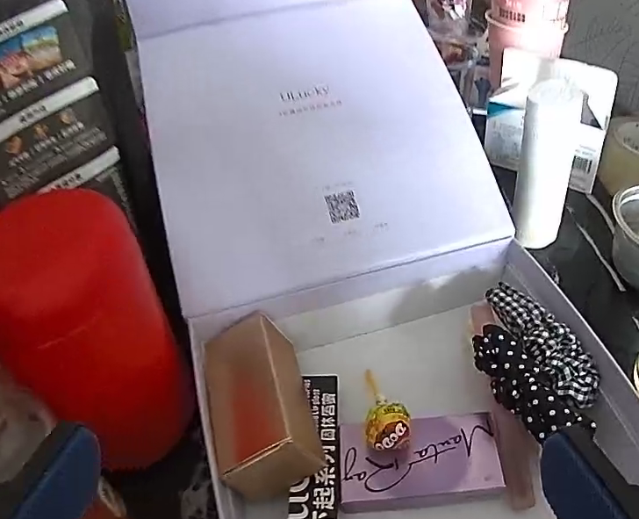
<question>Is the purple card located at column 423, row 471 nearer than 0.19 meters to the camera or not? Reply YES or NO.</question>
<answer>NO.</answer>
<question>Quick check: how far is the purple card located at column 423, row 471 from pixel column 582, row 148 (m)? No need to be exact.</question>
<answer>0.34 meters.</answer>
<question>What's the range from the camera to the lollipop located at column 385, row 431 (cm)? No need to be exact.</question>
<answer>27 centimeters.</answer>
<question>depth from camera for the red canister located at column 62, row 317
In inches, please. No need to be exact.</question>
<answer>9 inches.</answer>
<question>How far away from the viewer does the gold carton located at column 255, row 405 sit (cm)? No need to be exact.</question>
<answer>27 centimeters.</answer>
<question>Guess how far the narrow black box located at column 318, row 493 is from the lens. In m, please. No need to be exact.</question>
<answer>0.26 meters.</answer>
